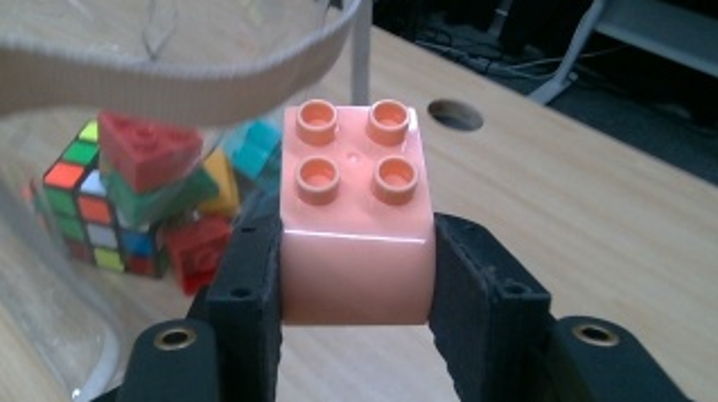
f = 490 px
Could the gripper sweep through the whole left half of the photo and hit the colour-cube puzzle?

yes

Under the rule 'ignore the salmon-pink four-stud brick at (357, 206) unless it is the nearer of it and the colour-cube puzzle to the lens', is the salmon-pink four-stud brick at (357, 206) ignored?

no

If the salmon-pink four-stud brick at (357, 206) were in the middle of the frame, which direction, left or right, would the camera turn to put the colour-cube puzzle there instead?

left

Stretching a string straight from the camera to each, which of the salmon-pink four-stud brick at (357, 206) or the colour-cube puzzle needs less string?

the salmon-pink four-stud brick

